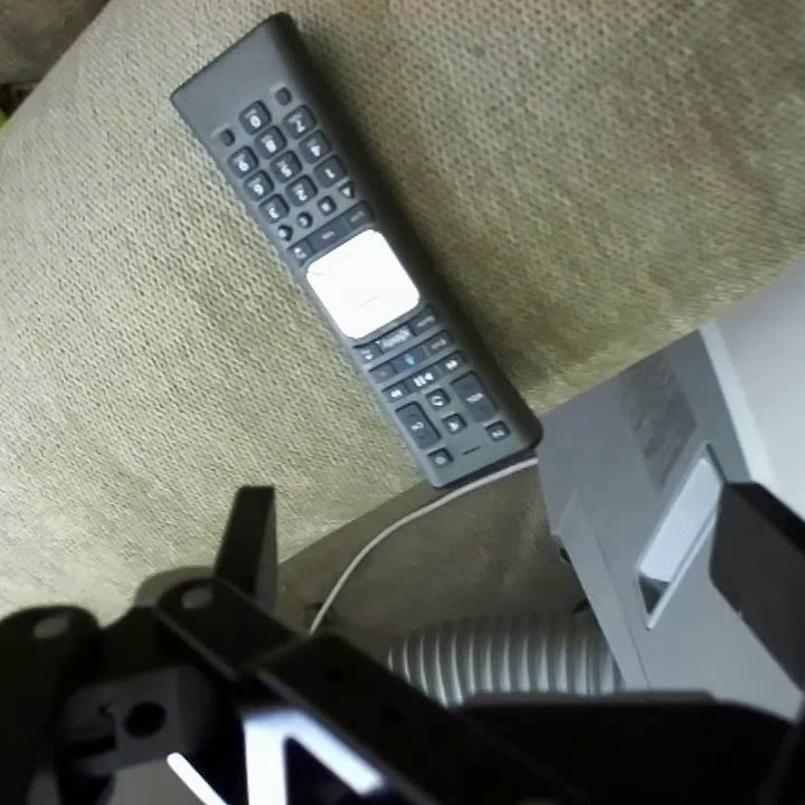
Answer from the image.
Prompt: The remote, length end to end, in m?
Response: Approximately 0.18 metres.

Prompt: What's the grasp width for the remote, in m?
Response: Approximately 0.04 metres.

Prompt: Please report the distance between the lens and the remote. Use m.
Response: Approximately 0.28 metres.

